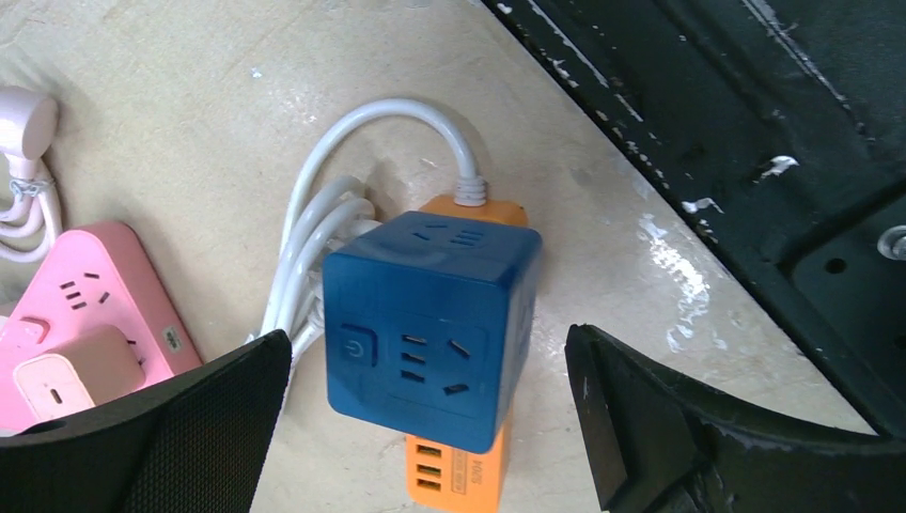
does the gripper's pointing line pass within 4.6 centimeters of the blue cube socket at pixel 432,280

yes

